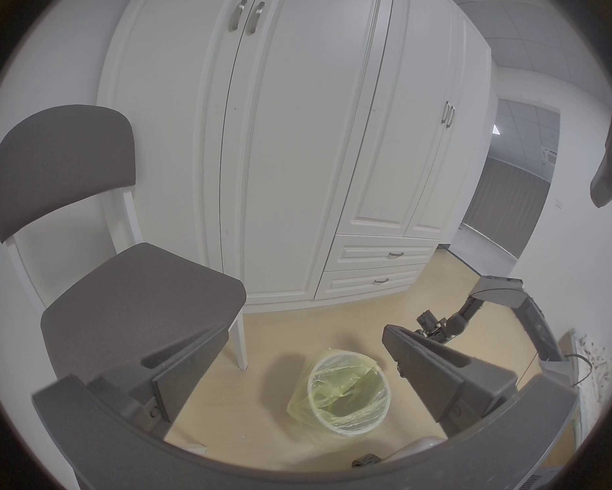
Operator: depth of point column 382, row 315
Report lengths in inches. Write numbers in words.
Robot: thirty-six inches
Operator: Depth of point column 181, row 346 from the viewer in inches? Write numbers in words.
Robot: two inches
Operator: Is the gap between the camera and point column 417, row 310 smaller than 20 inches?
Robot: no
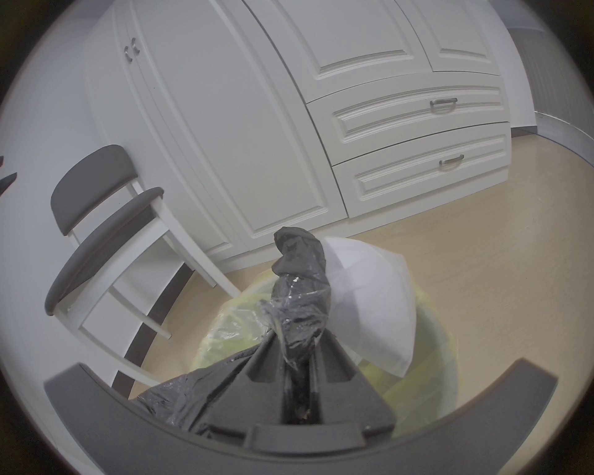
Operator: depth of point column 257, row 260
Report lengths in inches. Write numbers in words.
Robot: twenty-seven inches
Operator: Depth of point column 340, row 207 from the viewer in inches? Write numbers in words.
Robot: twenty inches
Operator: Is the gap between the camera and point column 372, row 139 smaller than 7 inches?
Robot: no
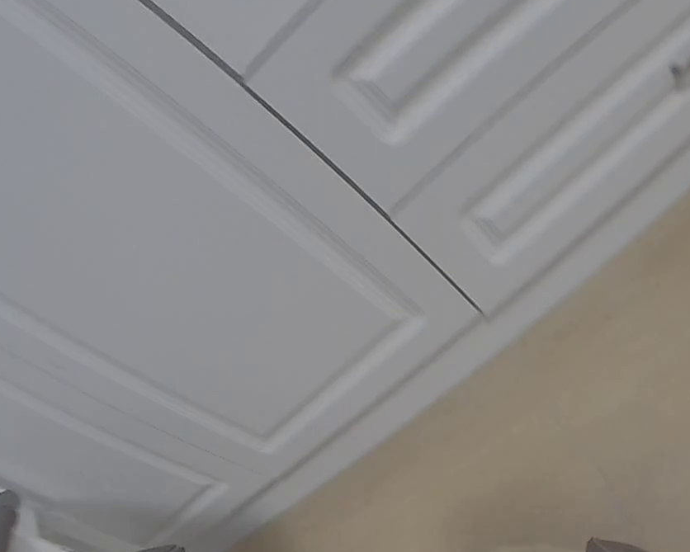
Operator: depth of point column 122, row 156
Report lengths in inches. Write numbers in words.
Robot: fourteen inches
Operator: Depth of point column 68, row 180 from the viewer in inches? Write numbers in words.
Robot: fourteen inches
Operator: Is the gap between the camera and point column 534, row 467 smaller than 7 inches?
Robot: no
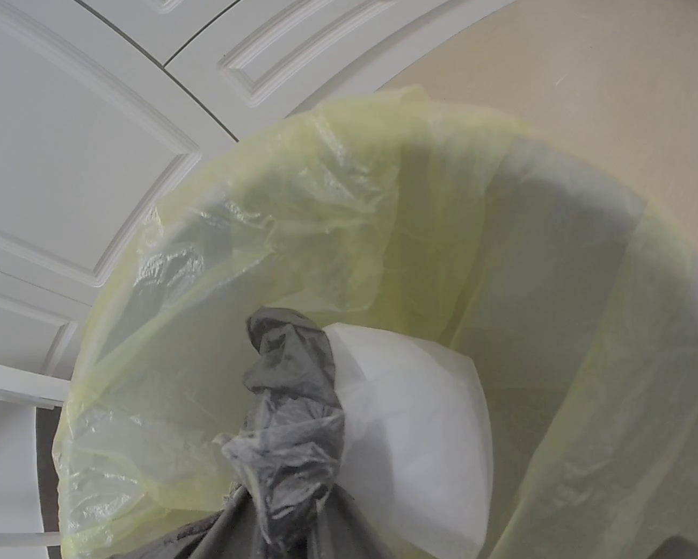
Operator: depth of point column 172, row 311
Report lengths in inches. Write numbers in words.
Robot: four inches
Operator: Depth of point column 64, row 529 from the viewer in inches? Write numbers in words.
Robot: two inches
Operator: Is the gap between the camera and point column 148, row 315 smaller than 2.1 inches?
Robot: no
